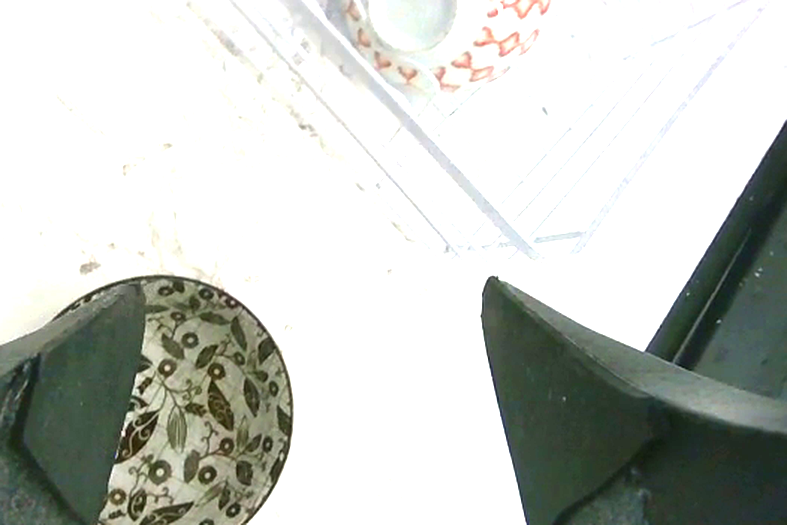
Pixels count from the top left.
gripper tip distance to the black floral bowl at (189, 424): 17cm
